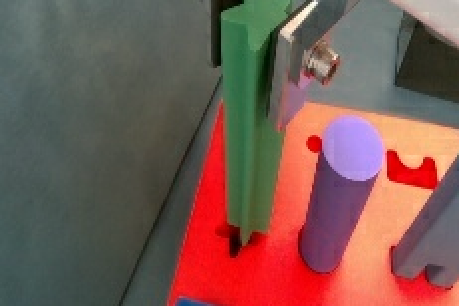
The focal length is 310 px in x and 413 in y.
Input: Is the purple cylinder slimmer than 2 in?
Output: Yep
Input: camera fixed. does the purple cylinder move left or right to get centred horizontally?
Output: Left
